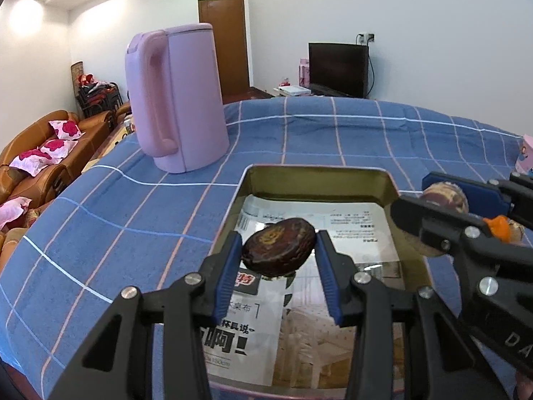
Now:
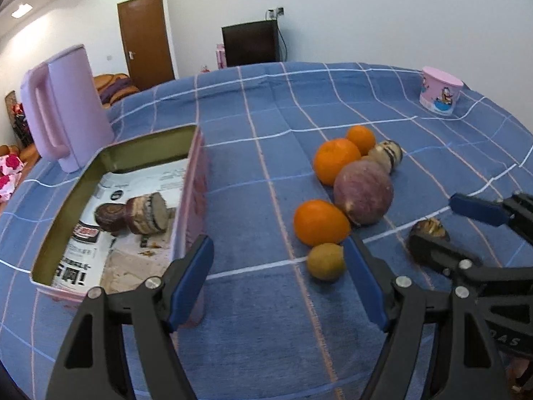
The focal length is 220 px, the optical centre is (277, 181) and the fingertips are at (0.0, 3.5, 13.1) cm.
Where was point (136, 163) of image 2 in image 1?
[288, 192]
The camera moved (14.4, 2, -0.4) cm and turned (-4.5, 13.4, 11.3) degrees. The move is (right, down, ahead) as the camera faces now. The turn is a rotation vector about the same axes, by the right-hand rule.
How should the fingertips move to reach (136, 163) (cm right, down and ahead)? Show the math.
Same point in image 1: (288, 192)
Lens distortion: too large to triangulate
Depth by eye ~ 24.5 cm
Right of the camera ~ -18.5 cm
Down from the camera ~ -2.3 cm
From the fingertips = (right, down, depth) - fingertips = (-18.5, -2.3, 24.5) - (0.0, 3.5, 13.1) = (-18.5, -5.8, 11.4) cm
Between the fingers? no
